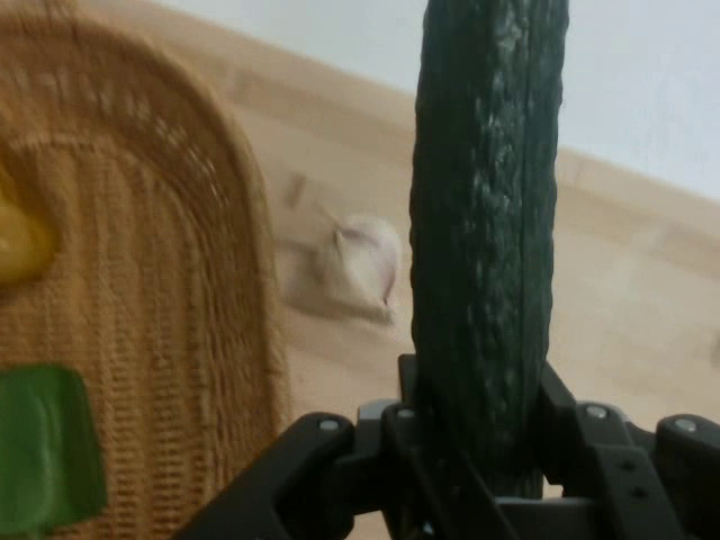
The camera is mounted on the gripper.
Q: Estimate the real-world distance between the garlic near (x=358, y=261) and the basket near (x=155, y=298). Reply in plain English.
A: Around 11.0 centimetres, point to point.
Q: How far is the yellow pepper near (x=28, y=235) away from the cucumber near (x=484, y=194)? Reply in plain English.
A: Around 26.8 centimetres.
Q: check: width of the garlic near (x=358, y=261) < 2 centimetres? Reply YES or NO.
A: NO
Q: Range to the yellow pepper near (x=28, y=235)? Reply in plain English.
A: 33.2 centimetres from the camera.
